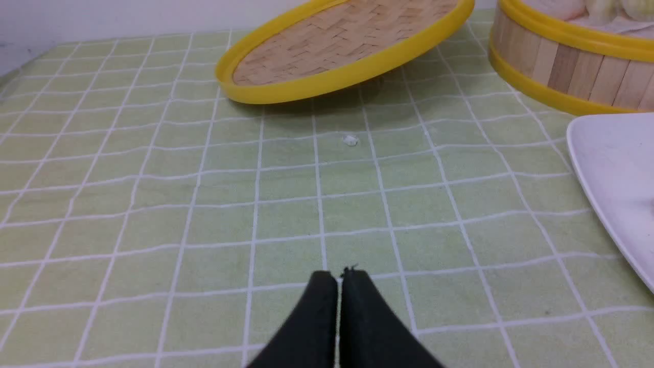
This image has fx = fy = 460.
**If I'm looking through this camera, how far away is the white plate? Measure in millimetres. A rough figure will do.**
344 millimeters

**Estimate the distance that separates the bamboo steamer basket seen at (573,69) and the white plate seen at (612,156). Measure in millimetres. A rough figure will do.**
85 millimeters

